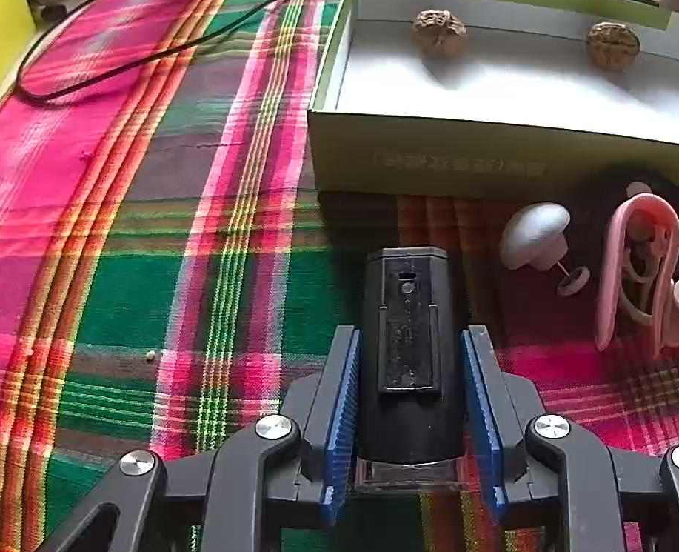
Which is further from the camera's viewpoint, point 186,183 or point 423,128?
point 186,183

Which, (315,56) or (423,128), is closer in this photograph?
(423,128)

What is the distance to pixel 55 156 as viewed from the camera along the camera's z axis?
7.61 inches

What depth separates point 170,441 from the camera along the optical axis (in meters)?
0.120

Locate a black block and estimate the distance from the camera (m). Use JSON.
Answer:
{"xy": [408, 350], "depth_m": 0.108}

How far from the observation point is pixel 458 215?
0.155 m

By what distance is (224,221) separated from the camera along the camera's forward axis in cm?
16.2

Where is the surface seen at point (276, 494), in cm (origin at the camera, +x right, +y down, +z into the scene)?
(-1.2, 3.7, 7.2)

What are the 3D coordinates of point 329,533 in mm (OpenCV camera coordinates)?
(-5, 66, 104)

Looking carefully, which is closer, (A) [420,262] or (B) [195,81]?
(A) [420,262]

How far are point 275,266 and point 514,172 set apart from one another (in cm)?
8.7

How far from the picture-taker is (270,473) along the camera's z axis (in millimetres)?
76

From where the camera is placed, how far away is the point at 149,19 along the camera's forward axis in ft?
0.892

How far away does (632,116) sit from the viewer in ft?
0.601

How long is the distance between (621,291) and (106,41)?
330mm

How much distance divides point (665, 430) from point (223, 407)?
0.427ft

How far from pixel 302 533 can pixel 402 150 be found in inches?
4.65

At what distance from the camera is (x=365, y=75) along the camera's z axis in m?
0.205
